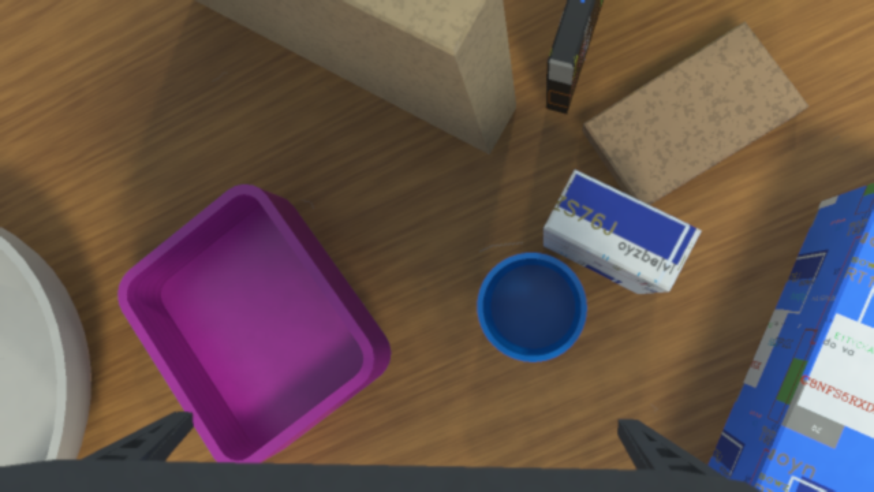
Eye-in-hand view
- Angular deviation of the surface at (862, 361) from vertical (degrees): 90
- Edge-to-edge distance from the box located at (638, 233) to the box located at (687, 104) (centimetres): 0.7
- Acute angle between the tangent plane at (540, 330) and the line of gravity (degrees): 90
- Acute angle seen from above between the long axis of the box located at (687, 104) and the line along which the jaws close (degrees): 32
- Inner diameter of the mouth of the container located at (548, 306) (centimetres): 2.8
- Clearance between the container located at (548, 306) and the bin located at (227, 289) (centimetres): 3.6
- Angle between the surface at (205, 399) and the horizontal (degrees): 90
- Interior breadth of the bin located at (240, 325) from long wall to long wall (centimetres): 5.7
